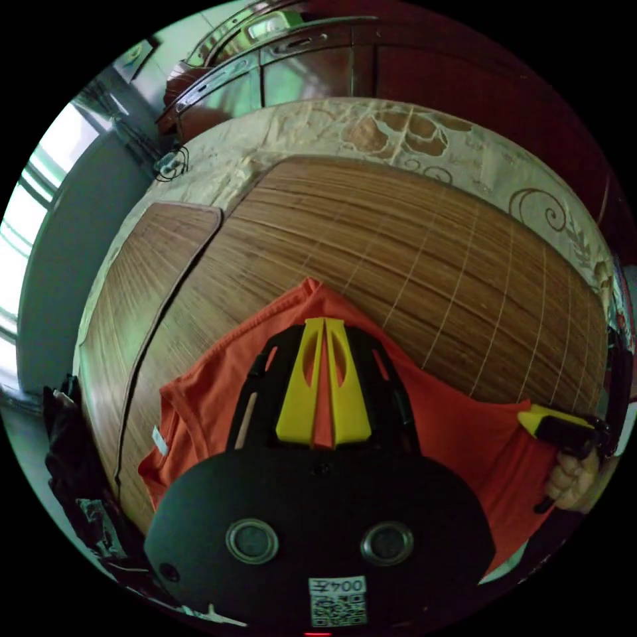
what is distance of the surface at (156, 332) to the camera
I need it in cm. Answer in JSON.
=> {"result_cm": 33.5}
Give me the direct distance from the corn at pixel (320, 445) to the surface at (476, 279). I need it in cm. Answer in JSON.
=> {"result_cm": null}
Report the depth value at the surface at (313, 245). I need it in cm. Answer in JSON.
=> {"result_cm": 29.8}
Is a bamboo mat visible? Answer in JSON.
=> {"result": true}
